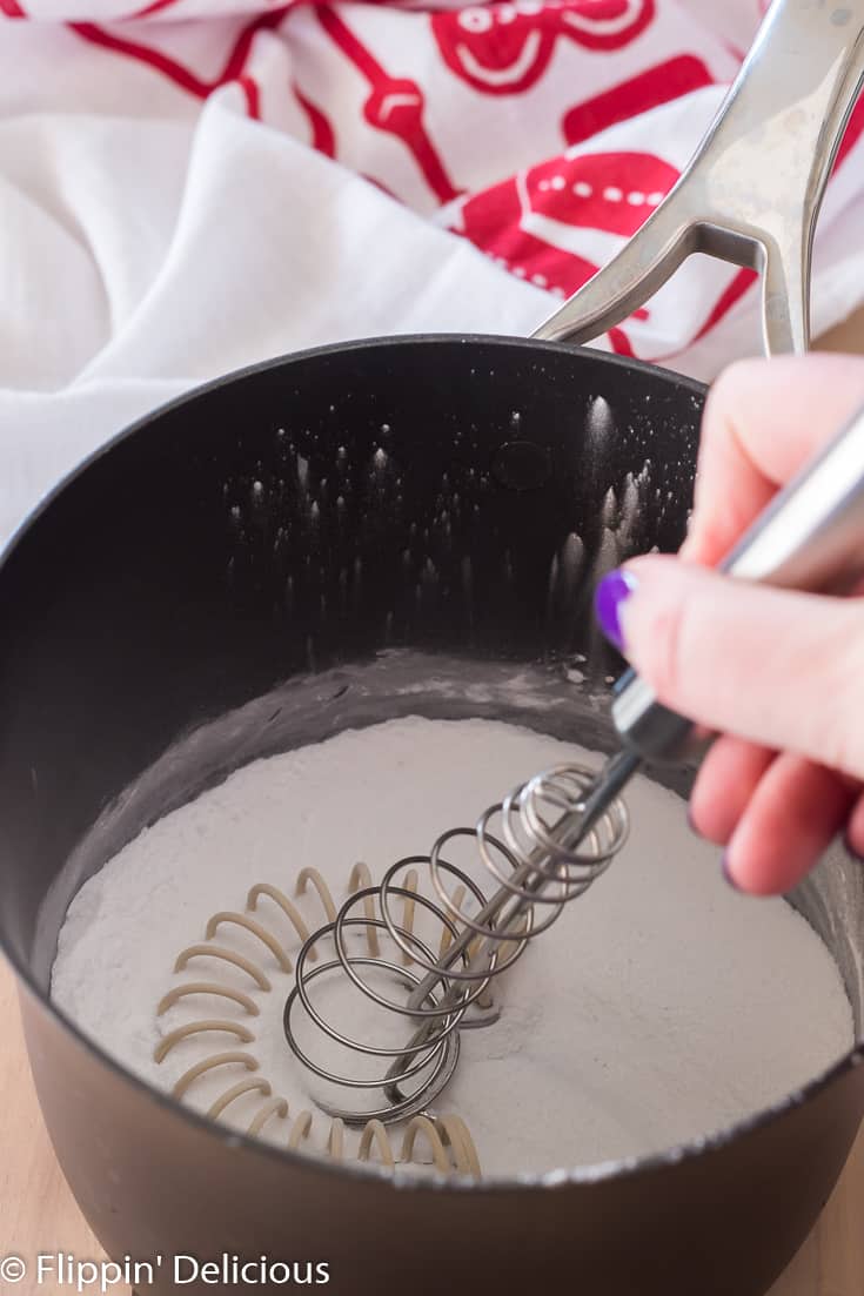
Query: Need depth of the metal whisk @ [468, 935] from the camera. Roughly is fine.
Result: 44 cm
